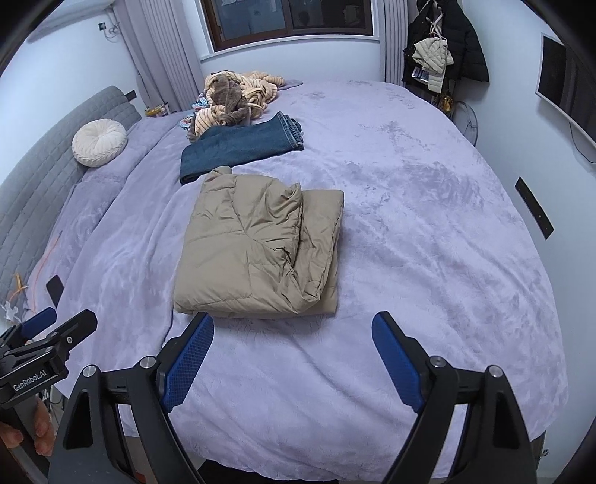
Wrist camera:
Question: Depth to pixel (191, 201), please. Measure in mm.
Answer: roughly 609 mm

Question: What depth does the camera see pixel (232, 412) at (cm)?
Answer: roughly 29.4 cm

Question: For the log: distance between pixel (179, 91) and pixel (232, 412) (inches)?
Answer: roughly 91.0 in

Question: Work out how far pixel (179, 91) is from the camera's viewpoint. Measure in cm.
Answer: roughly 151.1 cm

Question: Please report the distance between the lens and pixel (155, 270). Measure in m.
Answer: roughly 0.478 m

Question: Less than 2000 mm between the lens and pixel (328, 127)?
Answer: yes

